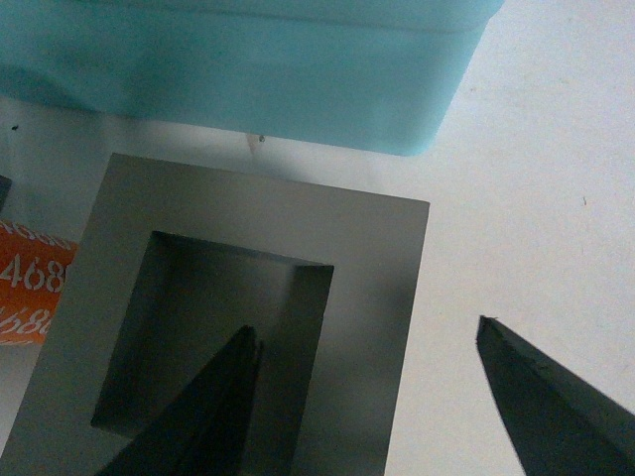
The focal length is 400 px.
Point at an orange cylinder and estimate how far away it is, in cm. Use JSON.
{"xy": [30, 288], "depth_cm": 13.8}
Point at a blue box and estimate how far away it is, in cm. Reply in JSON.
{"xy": [249, 69], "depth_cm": 13.6}
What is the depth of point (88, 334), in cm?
10.3
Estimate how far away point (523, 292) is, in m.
0.169
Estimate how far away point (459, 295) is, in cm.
17.2
